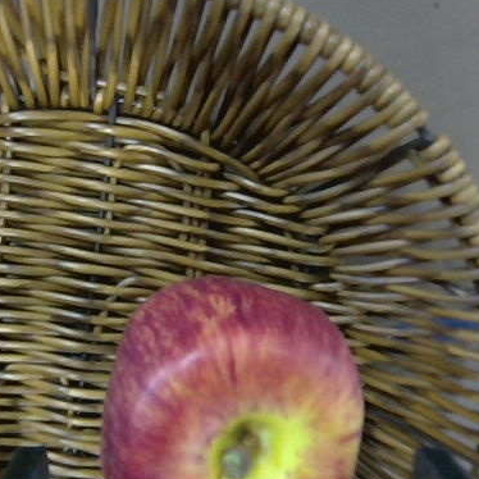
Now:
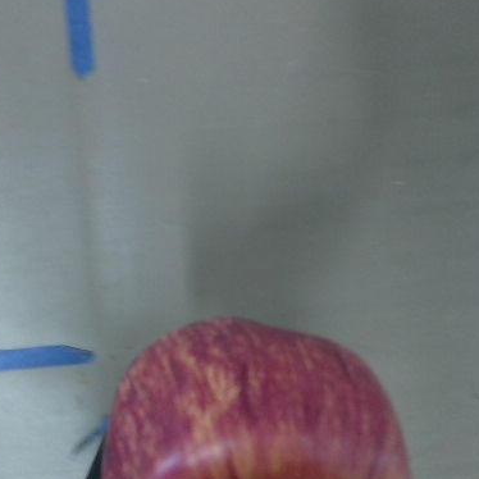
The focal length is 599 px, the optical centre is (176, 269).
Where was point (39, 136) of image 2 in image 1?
out of view
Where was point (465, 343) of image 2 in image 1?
out of view
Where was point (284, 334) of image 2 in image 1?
moved
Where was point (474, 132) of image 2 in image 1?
out of view
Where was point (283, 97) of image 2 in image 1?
out of view
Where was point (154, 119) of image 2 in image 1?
out of view
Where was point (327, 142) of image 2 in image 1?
out of view
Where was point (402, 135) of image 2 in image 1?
out of view
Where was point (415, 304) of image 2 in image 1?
out of view
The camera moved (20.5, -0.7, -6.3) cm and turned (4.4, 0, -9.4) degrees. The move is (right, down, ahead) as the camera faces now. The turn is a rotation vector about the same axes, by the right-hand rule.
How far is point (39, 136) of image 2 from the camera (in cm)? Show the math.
Same point in image 1: out of view, so can't triangulate
Estimated depth ≈ 25.6 cm
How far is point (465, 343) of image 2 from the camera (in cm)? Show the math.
Same point in image 1: out of view, so can't triangulate
Estimated depth ≈ 26.8 cm
